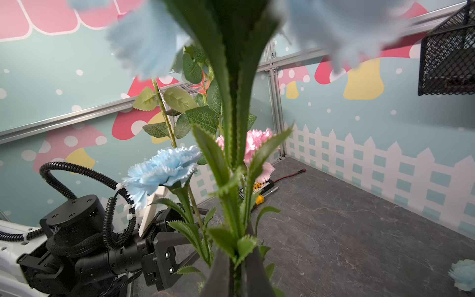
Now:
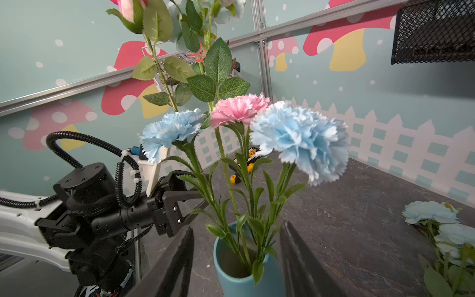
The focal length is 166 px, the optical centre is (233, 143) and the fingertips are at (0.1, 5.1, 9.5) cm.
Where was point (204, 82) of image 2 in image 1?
[206, 115]
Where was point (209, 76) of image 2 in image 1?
[211, 108]
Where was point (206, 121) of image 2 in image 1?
[203, 159]
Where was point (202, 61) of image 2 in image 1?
[205, 92]
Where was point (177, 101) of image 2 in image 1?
[176, 132]
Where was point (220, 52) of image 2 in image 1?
[224, 83]
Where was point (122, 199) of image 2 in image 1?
[109, 240]
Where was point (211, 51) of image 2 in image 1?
[214, 82]
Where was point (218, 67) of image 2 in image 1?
[221, 99]
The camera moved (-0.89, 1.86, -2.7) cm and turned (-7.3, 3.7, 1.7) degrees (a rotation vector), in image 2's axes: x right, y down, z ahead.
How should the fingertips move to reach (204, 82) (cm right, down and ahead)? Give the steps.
Same point in image 1: (206, 115)
Lens distortion: small, but non-square pixels can throw off triangulation
Estimated depth ~ 21.1 cm
Right of the camera ~ -3.6 cm
Down from the camera ~ -7.3 cm
Offset = (right, down, depth) - fingertips = (-3.6, -7.3, 21.1) - (0.1, 5.1, 9.5) = (-3.7, -12.4, 11.6) cm
Between the fingers? no
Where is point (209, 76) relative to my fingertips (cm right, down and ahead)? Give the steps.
Same point in image 1: (211, 108)
Lens distortion: small
Corrected for the turn = (211, 108) rotated by (7.3, -3.7, -1.7) degrees = (198, 86)
Disparity in x = 198 - 209 = -11 px
Pixels from centre = 198 - 233 = -35 px
Depth = (focal length * move right - pixels from centre * move ahead) / disparity = (166 * (-0.89) - (-35) * (-2.7)) / (-11) = (-147.74 - 94.5) / (-11) = -242.24 / (-11) = 22.0 cm
Right of the camera ~ -3.2 cm
Down from the camera ~ -8.4 cm
Offset = (right, down, depth) - fingertips = (-3.2, -8.4, 22.0) - (0.1, 5.1, 9.5) = (-3.3, -13.5, 12.5) cm
Between the fingers? no
